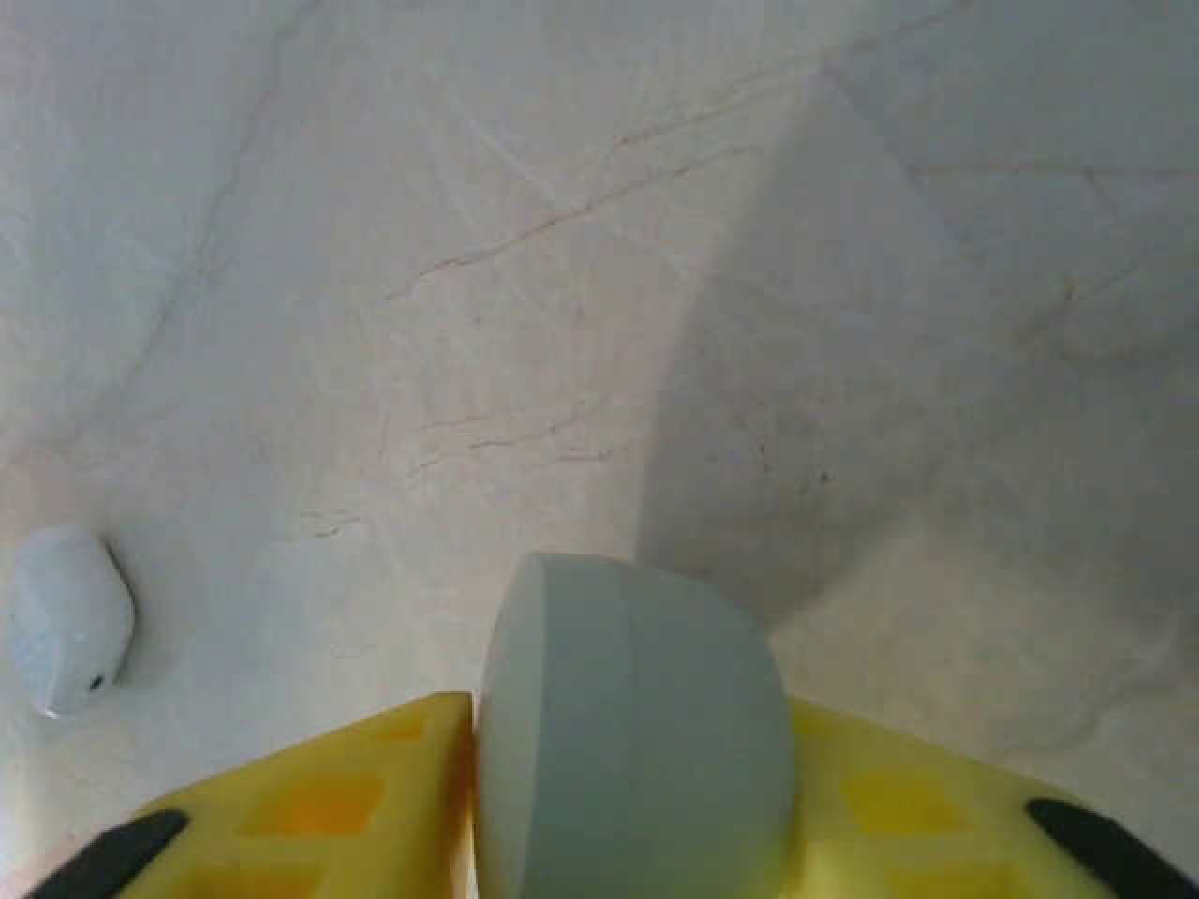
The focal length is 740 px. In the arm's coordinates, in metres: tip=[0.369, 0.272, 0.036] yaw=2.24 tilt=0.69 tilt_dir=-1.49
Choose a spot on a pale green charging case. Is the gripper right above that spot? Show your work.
Pale green charging case: at (628, 731)
Going straight down, the gripper lands at: (602, 729)
Error right in the image ≈ 0.016 m
Error up in the image ≈ 0.013 m
Image right, in the arm's axes = (cos(yaw), sin(yaw)) = (cos(2.24), sin(2.24)) = (-0.620, 0.784)
Image up, in the arm's axes = (-sin(yaw), cos(yaw)) = (-0.784, -0.620)
Move = error right × image right + error up × image up = 0.016 × (-0.620, 0.784) + 0.013 × (-0.784, -0.620) = (-0.020, 0.004) m
New position = tip + move = (0.369, 0.272) + (-0.020, 0.004) = (0.349, 0.276) m
Length of the move = √((-0.020)² + 0.004²) = 0.02040 m
Lined up (within 0.02 m)? 0.02040 ≥ 0.02, so no
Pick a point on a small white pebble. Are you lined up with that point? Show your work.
Small white pebble: at (64, 617)
Going straight down, the gripper lands at: (602, 729)
Error right in the image ≈ -0.190 m
Error up in the image ≈ -0.022 m, ignoring height (the point only appears above the landing spot because of the viewpoint)
Image right, in the arm's axes = (cos(yaw), sin(yaw)) = (cos(2.24), sin(2.24)) = (-0.620, 0.784)
Image up, in the arm's axes = (-sin(yaw), cos(yaw)) = (-0.784, -0.620)
Move = error right × image right + error up × image up = -0.190 × (-0.620, 0.784) + (-0.022) × (-0.784, -0.620) = (0.135, -0.135) m
New position = tip + move = (0.369, 0.272) + (0.135, -0.135) = (0.504, 0.137) m
Length of the move = √(0.135² + (-0.135)²) = 0.191 m
Lined up (within 0.02 m)? 0.191 ≥ 0.02, so no
